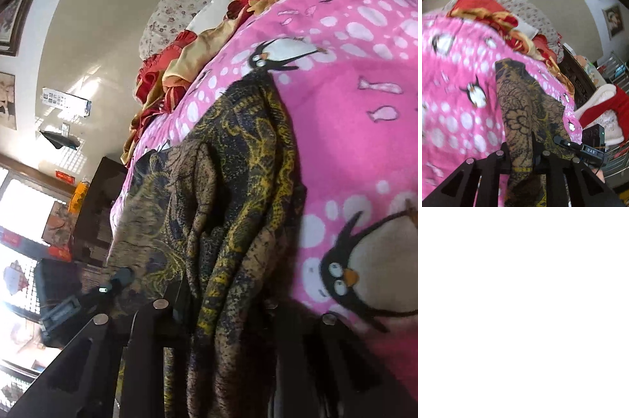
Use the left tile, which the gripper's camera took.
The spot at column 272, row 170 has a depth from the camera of 84mm.
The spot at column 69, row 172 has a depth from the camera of 1905mm.
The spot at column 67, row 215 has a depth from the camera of 1760mm.
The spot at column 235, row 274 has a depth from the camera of 81mm.
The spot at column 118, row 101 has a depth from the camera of 1167mm.
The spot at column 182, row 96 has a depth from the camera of 281mm.
